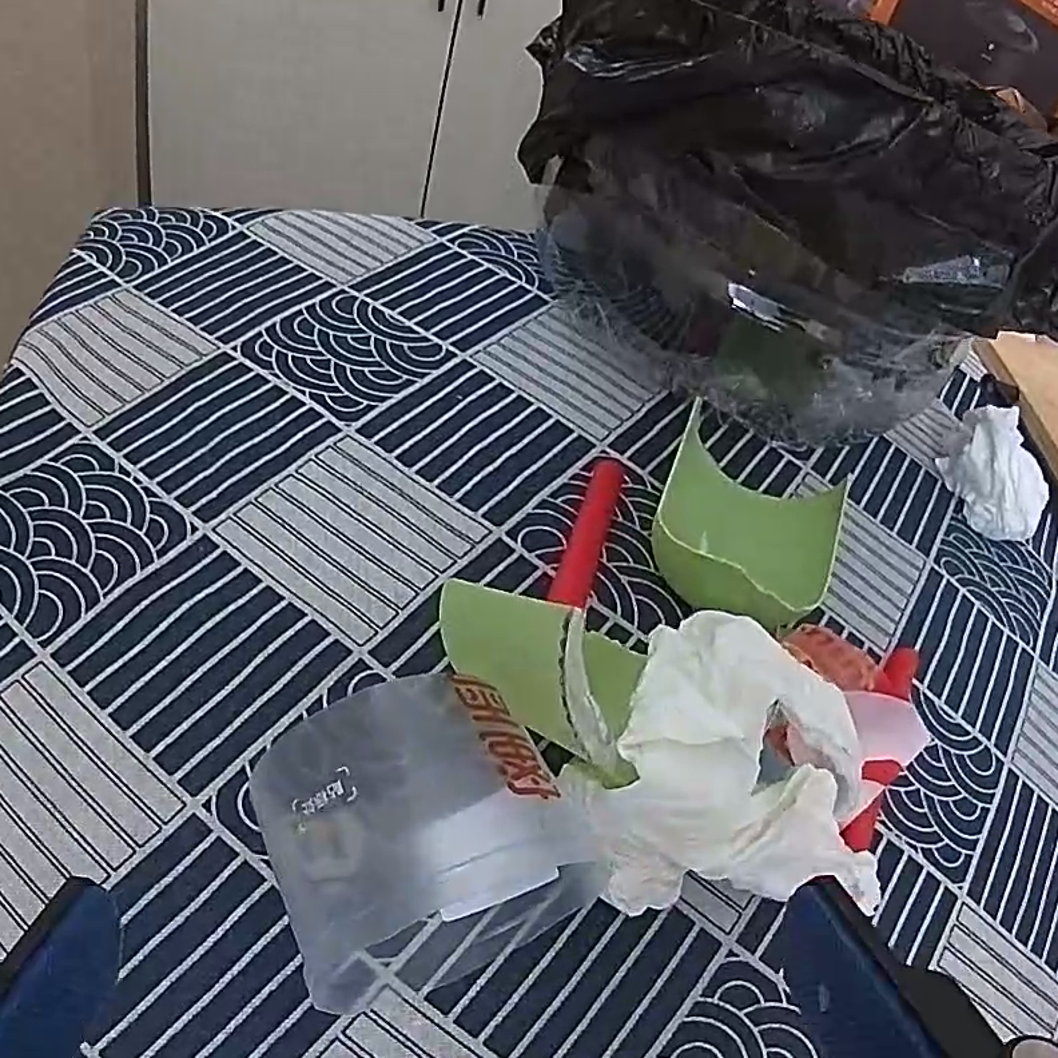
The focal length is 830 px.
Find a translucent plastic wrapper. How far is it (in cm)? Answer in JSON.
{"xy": [422, 836], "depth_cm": 16.8}
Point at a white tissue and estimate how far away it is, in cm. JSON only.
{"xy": [994, 474], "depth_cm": 33.0}
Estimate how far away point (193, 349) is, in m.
0.334
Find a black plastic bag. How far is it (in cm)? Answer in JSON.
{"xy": [794, 143], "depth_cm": 22.2}
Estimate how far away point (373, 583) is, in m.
0.285
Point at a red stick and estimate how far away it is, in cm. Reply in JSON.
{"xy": [600, 498], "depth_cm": 30.4}
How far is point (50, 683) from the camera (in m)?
0.244
